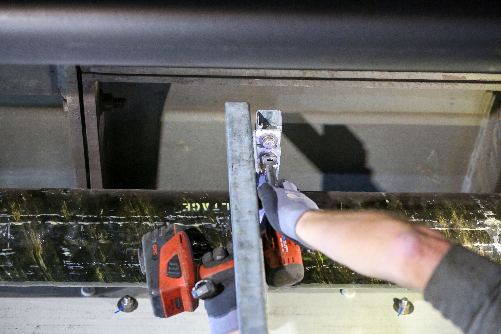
Prompt: Tell me the distance between the camera and the red and black tool housing seen at <169, 271>. (Unit: mm) Digits only.
Response: 750

Prompt: What's the camera depth reading for the red power tool seen at <203, 279>? (Unit: mm) Digits only.
Response: 747

Prompt: Which is farther away in this picture, the gray work glove seen at <285, 207> or pixel <262, 59>?
Response: gray work glove seen at <285, 207>

Prompt: At what distance from the camera does pixel <70, 72> appear? (Unit: mm) Digits only.
Response: 1013

